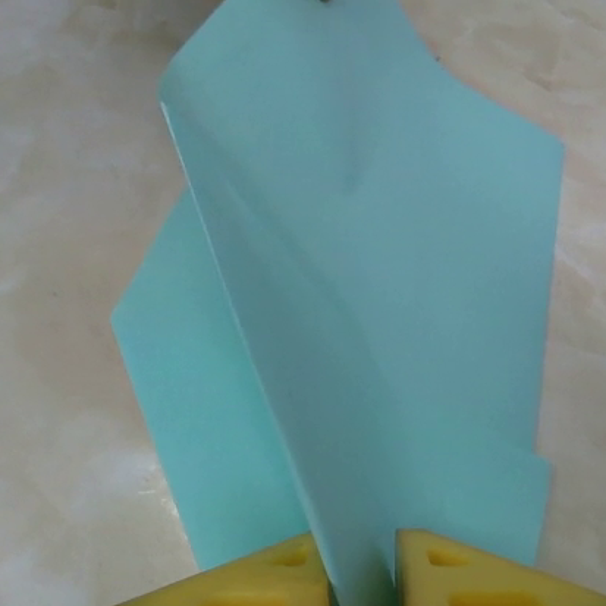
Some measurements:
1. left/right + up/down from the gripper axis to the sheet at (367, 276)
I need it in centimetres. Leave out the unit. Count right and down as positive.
+0.0, -2.5
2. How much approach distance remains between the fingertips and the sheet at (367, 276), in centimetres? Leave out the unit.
6.6
